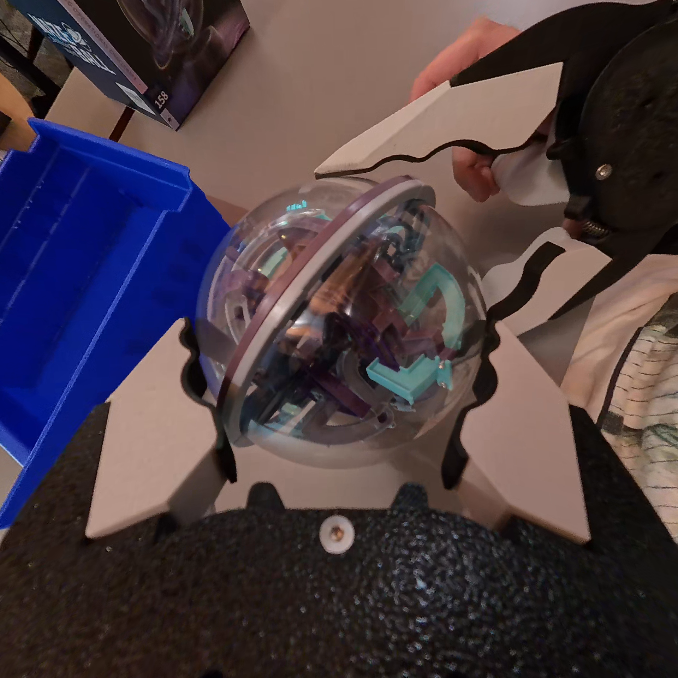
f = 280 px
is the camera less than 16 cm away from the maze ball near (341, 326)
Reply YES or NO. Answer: YES
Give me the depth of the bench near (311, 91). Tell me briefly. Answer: 32.4 cm from the camera.
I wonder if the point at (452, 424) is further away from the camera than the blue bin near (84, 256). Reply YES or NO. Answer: NO
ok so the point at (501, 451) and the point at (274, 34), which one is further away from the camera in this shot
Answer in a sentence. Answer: The point at (274, 34) lies farther out.
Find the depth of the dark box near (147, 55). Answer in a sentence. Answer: It's about 30.4 cm away.
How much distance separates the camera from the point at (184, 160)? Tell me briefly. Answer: Around 35.2 cm.
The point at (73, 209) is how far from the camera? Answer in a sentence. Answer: The camera is 31.4 cm from the point at (73, 209).
